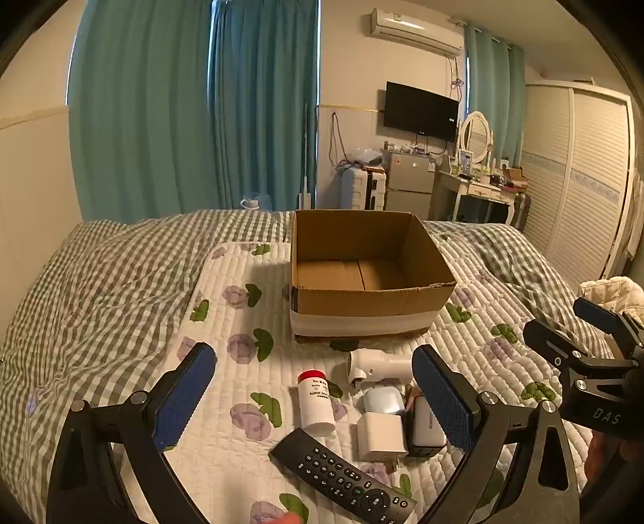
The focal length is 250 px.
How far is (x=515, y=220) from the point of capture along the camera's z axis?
1801mm

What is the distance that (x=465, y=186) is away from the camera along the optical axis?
1.647m

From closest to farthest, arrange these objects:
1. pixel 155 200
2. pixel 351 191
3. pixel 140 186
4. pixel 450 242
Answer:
pixel 450 242 < pixel 140 186 < pixel 155 200 < pixel 351 191

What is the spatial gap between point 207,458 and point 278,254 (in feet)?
1.276

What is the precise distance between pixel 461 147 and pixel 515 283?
2133mm

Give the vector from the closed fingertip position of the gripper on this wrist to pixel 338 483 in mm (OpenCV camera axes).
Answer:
(24, 154, 35)

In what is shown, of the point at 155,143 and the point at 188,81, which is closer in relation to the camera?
the point at 155,143

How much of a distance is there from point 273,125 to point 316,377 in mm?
2151

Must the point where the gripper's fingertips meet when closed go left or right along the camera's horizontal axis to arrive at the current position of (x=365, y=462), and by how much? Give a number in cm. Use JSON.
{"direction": "right", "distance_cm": 5.5}

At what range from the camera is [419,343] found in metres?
0.351

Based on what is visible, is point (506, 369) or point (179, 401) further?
point (506, 369)

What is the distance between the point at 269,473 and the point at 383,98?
93.75 inches

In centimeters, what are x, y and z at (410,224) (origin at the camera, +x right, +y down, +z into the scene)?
(18.2, -9.6, 42.8)

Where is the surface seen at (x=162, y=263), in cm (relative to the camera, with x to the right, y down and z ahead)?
(-27.7, -2.3, 39.8)

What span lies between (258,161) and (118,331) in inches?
83.34

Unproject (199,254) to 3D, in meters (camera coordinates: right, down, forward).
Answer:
(-0.211, -0.039, 0.429)

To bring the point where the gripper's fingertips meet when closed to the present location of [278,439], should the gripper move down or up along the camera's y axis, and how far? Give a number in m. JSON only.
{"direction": "down", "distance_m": 0.132}

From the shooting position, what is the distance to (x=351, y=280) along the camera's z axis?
442 millimetres

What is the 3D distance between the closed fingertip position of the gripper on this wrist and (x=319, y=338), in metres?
0.217

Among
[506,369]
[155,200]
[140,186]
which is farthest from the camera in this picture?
[155,200]

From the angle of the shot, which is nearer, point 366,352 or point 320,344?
point 366,352

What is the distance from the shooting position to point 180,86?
108.7 centimetres

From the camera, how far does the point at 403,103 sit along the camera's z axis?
1644 millimetres

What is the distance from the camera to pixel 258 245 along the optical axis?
0.506 m

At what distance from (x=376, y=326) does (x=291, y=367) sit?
0.126m

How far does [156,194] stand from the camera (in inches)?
44.20

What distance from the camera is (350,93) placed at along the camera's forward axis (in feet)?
5.535
